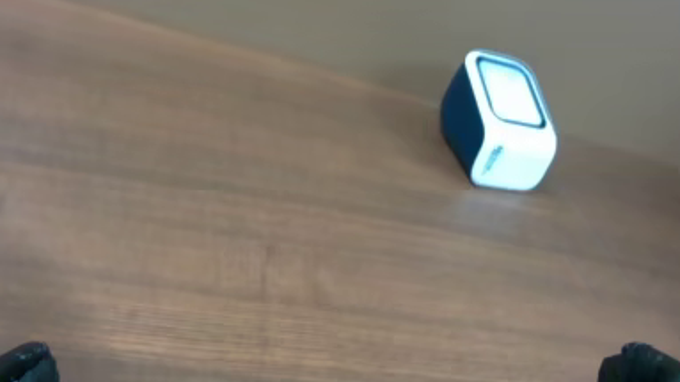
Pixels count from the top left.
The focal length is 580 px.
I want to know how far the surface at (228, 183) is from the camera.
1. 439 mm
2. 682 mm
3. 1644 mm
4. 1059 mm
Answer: 1
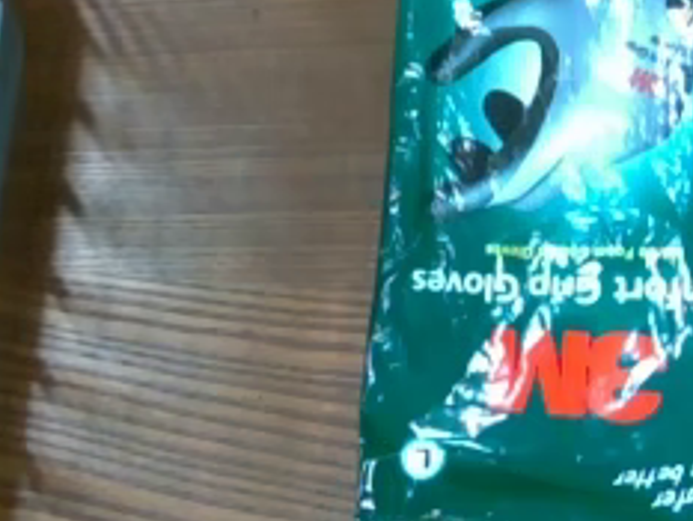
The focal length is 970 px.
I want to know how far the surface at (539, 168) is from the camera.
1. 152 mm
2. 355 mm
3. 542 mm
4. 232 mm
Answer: 2
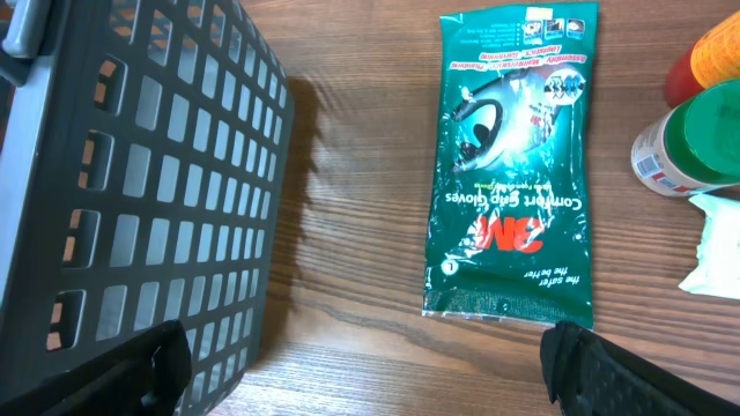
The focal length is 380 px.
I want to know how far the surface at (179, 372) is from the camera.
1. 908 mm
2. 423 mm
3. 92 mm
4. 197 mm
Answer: 3
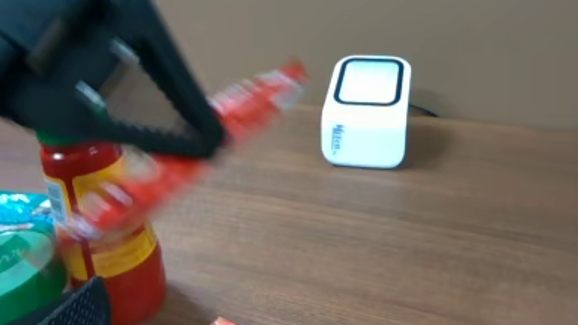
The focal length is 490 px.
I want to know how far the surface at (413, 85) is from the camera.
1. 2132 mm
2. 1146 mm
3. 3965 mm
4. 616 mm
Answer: 4
